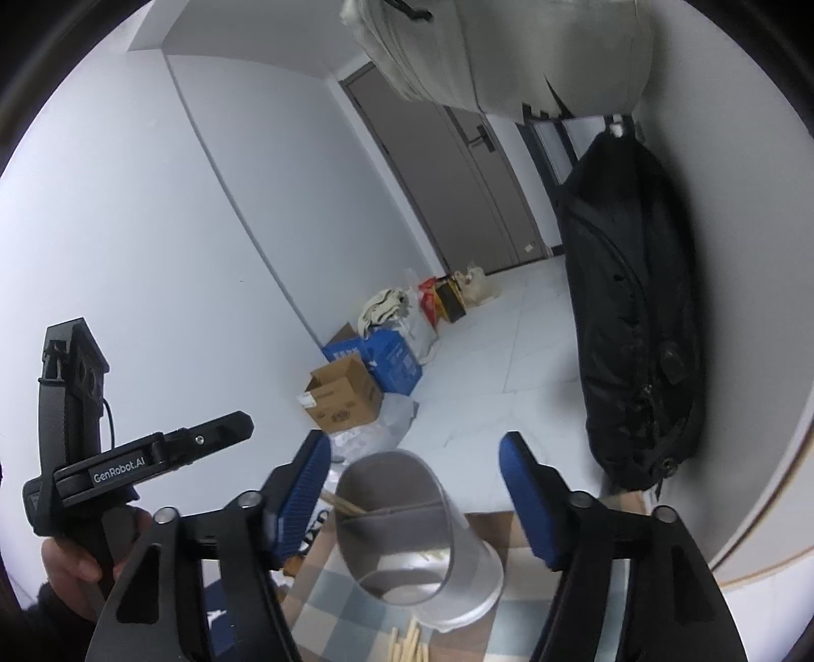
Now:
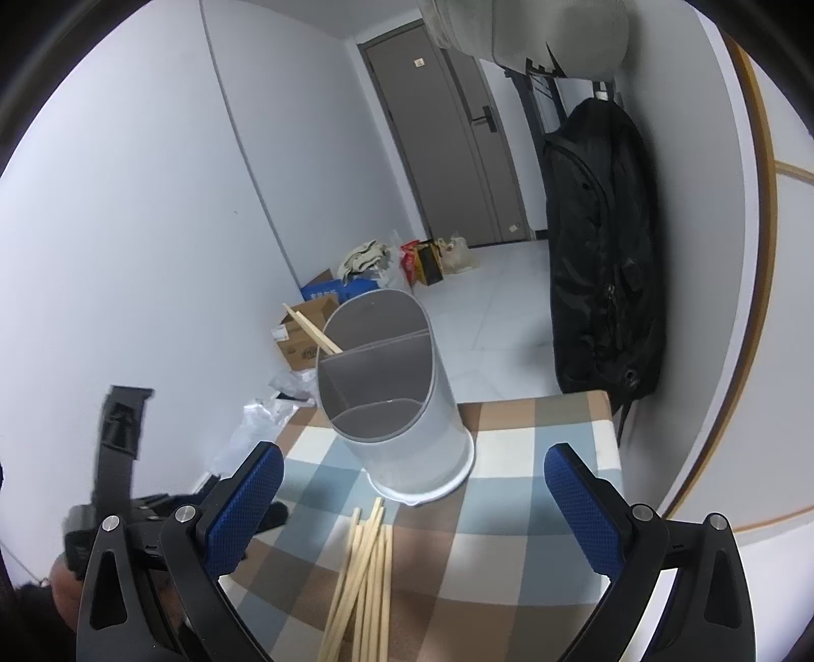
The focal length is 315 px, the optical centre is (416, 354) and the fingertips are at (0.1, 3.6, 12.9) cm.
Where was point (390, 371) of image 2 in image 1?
[409, 532]
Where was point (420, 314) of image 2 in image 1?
[430, 480]
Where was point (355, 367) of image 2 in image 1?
[374, 528]
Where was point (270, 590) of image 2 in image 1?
out of view
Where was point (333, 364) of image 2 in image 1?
[352, 525]
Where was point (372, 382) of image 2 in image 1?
[393, 538]
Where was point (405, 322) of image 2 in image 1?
[416, 485]
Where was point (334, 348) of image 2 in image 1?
[352, 508]
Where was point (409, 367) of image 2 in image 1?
[427, 530]
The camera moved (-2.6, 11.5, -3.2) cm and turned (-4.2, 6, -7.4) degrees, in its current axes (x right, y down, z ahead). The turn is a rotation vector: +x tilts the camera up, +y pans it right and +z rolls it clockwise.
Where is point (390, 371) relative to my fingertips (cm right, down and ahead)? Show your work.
Same point in image 1: (409, 532)
Lens distortion: too large to triangulate
Estimated depth: about 27.8 cm
Right of the camera = (x - centre x) * depth / focal length = (390 - 416) * 27.8 / 315 = -2.3 cm
Down from the camera = (y - centre y) * depth / focal length = (371 - 354) * 27.8 / 315 = 1.5 cm
Offset = (right, down, depth) - fingertips = (-2.3, 1.5, 27.8) - (0.1, 3.6, 12.9) = (-2.4, -2.1, 14.9) cm
Between the fingers? no
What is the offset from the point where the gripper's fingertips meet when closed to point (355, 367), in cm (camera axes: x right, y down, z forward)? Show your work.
Same point in image 1: (374, 528)
Lens distortion: too large to triangulate
Estimated depth: about 28.0 cm
Right of the camera = (x - centre x) * depth / focal length = (355 - 416) * 28.0 / 315 = -5.4 cm
Down from the camera = (y - centre y) * depth / focal length = (367 - 354) * 28.0 / 315 = 1.2 cm
Offset = (right, down, depth) - fingertips = (-5.4, 1.2, 28.0) - (0.1, 3.6, 12.9) = (-5.5, -2.4, 15.1) cm
Between the fingers? no
